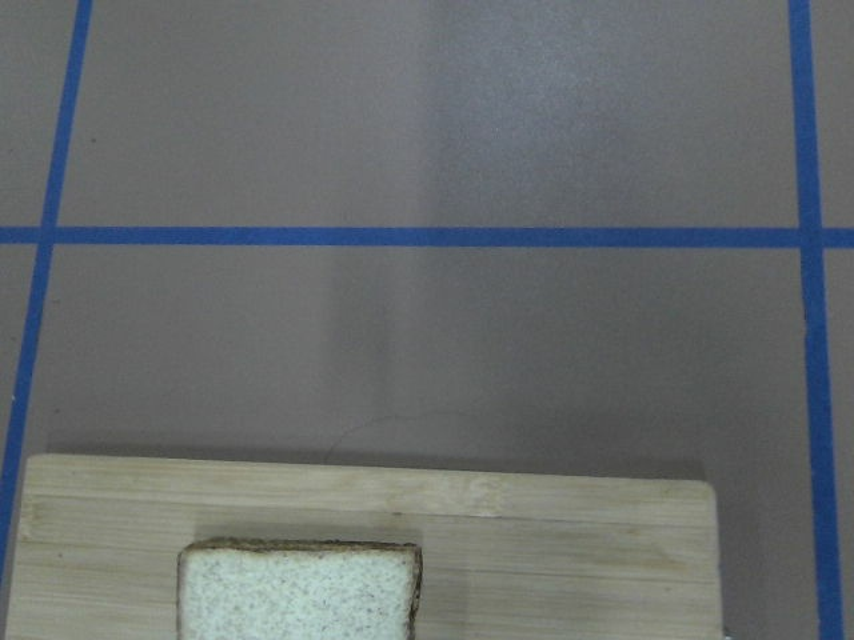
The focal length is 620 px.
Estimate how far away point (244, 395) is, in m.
0.320
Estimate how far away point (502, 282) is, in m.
0.311
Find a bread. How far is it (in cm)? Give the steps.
Location: (244, 590)
Edge pixels: (179, 589), (419, 589)
Apparent size = 419 - 179 = 240 px
Physical size ≈ 10.8 cm
Distance from the camera = focal length · physical size / apparent size = 620 · 10.8 / 240 = 27.9 cm
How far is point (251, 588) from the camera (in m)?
0.272
